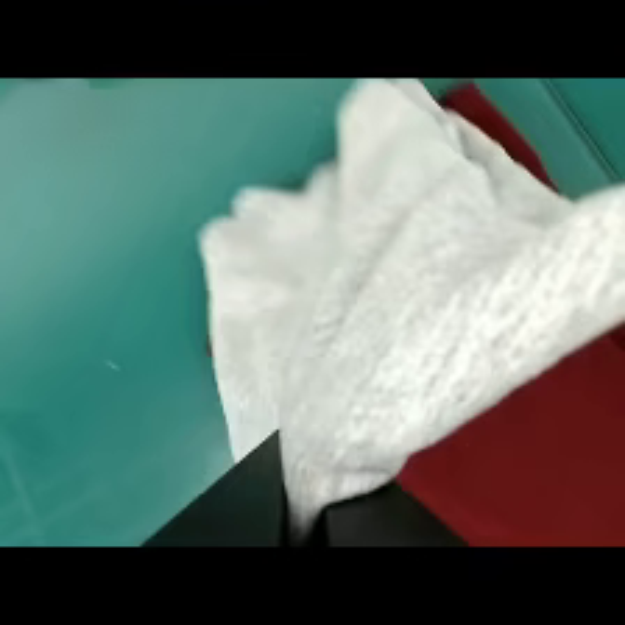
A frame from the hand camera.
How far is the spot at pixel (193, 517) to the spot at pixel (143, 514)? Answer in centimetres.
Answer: around 39.7 centimetres
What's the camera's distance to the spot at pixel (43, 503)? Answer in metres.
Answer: around 0.512 metres
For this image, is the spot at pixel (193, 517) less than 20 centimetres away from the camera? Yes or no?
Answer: yes
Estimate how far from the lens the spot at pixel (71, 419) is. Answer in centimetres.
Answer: around 50.8 centimetres
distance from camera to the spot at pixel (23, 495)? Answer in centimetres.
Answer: around 51.7 centimetres
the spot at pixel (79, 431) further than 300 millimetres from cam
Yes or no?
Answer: yes
